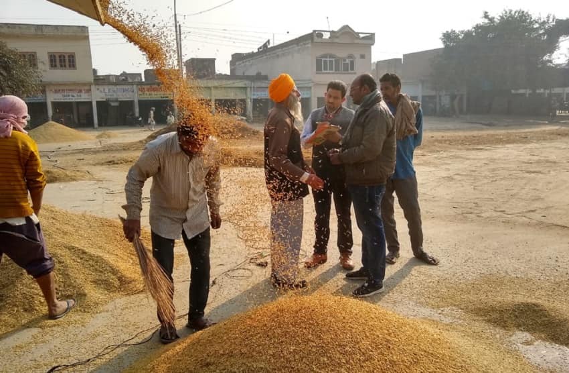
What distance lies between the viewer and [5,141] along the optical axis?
10.5ft

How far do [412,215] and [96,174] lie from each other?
9.50 m

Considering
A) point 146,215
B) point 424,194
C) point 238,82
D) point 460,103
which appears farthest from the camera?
point 460,103

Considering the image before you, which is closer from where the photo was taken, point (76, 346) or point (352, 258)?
point (76, 346)

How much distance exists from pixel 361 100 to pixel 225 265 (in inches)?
84.9

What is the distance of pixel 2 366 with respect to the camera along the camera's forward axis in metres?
2.91

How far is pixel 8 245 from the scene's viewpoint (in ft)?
10.7

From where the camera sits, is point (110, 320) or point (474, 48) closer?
point (110, 320)

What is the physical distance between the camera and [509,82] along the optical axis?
119 feet

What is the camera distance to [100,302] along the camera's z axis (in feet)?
12.4

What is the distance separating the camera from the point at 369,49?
3753 centimetres

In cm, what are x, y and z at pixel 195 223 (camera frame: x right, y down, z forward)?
(-63, 26, 320)

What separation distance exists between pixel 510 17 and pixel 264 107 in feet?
70.2

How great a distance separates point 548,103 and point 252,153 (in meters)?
30.8

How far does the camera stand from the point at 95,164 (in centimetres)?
1394

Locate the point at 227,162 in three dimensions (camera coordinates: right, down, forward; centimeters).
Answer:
(-47, -20, 378)

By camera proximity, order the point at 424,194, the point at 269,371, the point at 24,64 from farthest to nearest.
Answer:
the point at 24,64 > the point at 424,194 > the point at 269,371

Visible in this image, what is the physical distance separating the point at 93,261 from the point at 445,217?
4759 millimetres

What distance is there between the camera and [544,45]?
35.0m

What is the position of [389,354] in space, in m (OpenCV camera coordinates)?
(0.55, 0.88, 2.38)

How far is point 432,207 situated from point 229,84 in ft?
88.7

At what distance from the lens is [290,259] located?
13.0 ft

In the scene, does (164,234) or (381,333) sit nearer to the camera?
(381,333)
